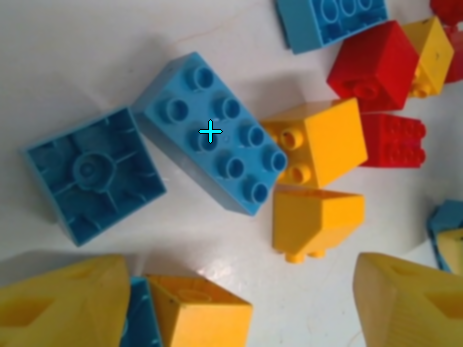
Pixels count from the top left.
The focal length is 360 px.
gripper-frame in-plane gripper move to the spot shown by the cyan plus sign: left by 1.1 centimetres, up by 1.8 centimetres
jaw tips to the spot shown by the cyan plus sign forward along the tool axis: 4.9 centimetres
